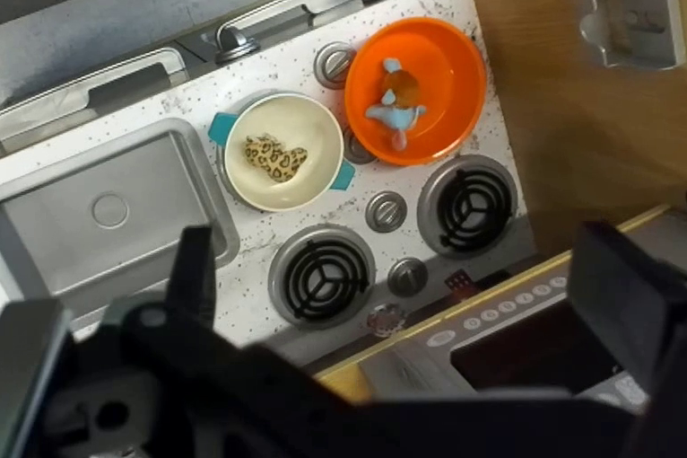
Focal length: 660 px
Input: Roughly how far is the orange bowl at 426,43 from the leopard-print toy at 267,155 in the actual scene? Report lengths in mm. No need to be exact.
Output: approx 215 millimeters
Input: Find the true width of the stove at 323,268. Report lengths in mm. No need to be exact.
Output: Probably around 131 millimeters.
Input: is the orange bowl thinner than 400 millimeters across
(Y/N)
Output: Y.
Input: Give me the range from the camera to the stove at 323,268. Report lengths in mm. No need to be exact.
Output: About 810 millimeters from the camera.
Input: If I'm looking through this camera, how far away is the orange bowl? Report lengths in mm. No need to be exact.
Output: It's roughly 727 millimeters from the lens.
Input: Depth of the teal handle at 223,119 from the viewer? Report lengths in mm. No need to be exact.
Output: I'd say 708 millimeters.
